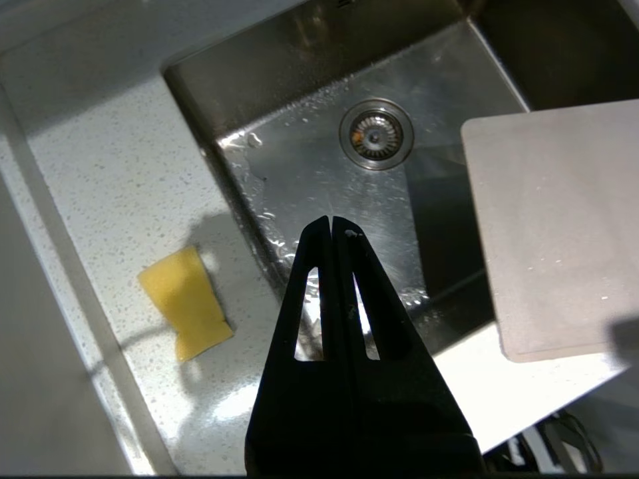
**Question:** Find the real distance, not the image one, between the drain at (375, 134) and the surface at (319, 197).
1: 0.138 m
2: 0.072 m
**Answer:** 1

**Question:** From the camera, how far is the board at (596, 227)?
1: 0.456 m
2: 0.306 m
**Answer:** 1

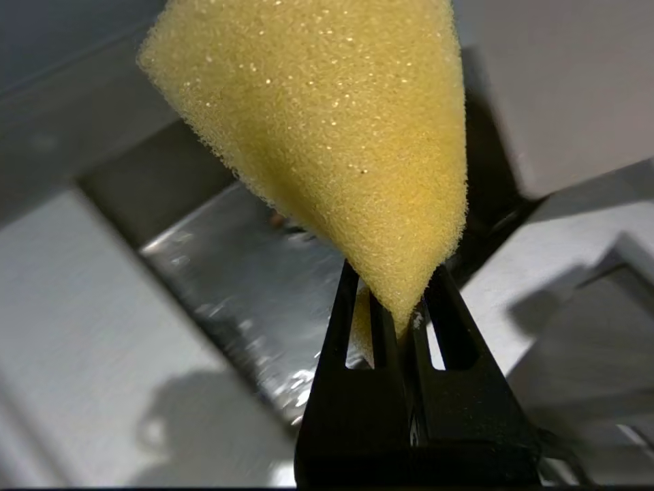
**Question:** Find the real distance, not the image one, between the surface at (520, 147) and the surface at (571, 285).
1: 0.212 m
2: 0.386 m
3: 0.702 m
4: 1.277 m
**Answer:** 1

**Question:** From the camera, how far is the surface at (92, 234)?
1: 0.492 m
2: 2.347 m
3: 1.075 m
4: 0.225 m
**Answer:** 1

